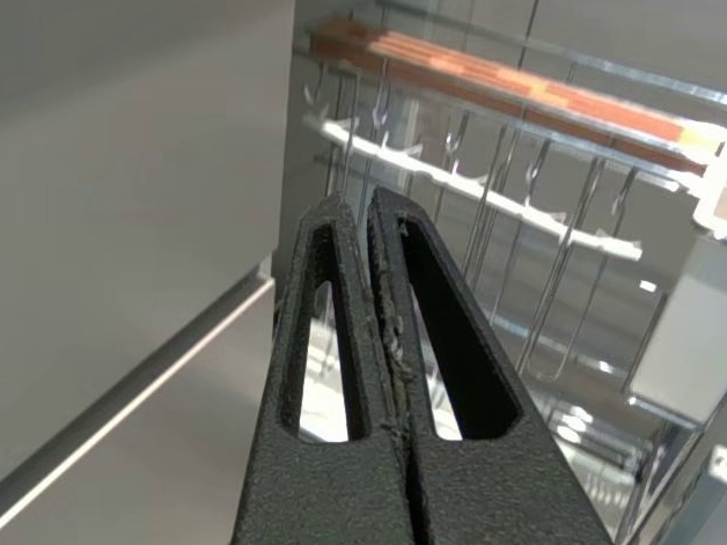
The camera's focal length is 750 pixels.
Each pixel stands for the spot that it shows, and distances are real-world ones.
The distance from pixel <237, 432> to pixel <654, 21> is 55.7 centimetres.
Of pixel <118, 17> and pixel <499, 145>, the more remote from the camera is pixel <499, 145>.
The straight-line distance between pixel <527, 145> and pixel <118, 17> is 36.8 centimetres.
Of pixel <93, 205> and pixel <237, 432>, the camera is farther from pixel <237, 432>.
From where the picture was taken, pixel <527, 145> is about 62.4 centimetres away.
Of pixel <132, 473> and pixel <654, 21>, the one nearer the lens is pixel <132, 473>.
